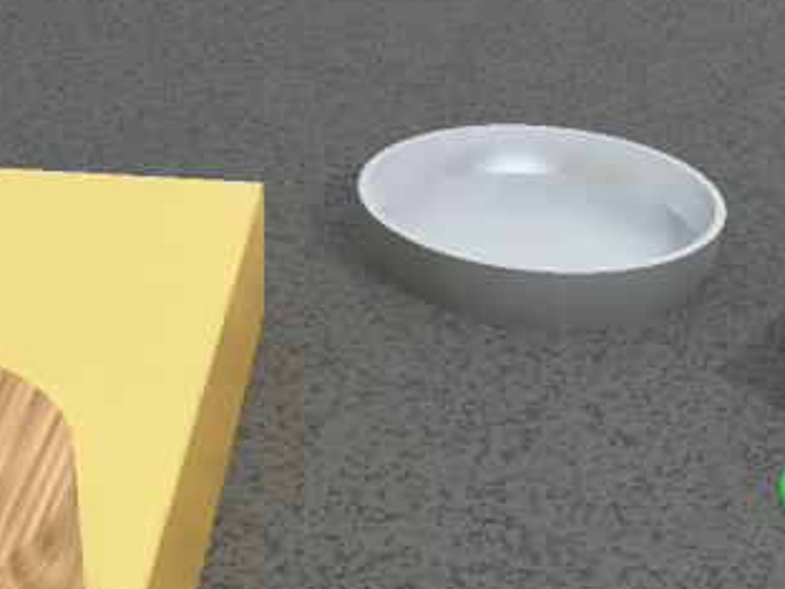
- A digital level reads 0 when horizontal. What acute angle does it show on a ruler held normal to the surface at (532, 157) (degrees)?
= 12
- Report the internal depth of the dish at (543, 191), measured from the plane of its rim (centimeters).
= 1.0
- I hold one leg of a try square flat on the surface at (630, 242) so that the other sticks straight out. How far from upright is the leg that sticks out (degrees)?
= 0
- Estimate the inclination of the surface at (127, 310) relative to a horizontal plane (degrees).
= 0
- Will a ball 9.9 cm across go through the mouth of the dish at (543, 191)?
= nope
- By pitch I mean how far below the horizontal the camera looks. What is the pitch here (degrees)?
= 27
